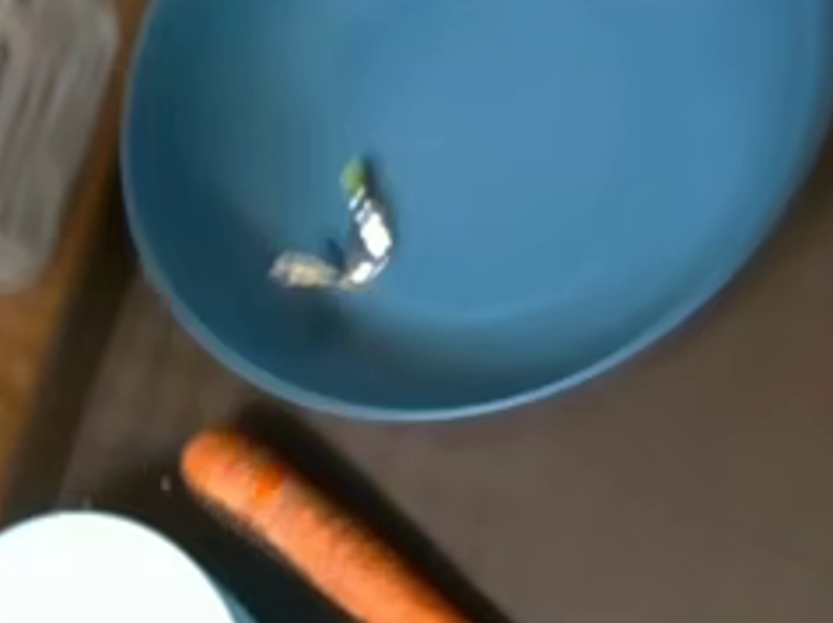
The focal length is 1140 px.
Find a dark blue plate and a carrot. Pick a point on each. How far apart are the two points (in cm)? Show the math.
Dark blue plate: pixel (530, 22), depth ≈ 35.1 cm
Carrot: pixel (243, 481), depth ≈ 33.2 cm
Gap in the image plane ≈ 16.6 cm
Depth gap = 35.1 − 33.2 = 1.9 cm
Total distance = √(gap in the image plane² + depth gap²) = √(16.6² + 1.9²) = 16.7 cm
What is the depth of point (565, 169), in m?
0.339
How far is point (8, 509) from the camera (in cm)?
39.0
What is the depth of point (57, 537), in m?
0.329
